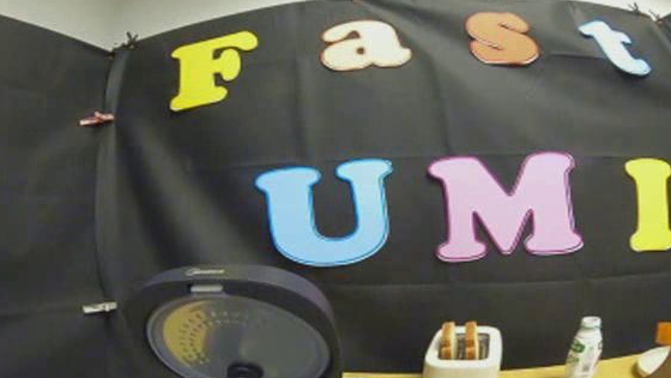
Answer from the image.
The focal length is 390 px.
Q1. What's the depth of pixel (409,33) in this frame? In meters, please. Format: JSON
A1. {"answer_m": 0.93}

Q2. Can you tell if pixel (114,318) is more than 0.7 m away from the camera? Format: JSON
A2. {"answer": true}

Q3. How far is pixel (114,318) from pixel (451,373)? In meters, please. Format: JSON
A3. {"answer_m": 1.00}

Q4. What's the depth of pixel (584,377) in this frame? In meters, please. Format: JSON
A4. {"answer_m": 0.51}

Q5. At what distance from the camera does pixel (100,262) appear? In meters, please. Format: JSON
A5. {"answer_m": 0.99}

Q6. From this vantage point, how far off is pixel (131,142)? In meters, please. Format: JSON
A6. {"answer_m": 1.05}

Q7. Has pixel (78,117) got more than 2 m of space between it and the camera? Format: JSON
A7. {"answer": false}

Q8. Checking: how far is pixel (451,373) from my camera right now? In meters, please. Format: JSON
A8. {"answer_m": 0.52}

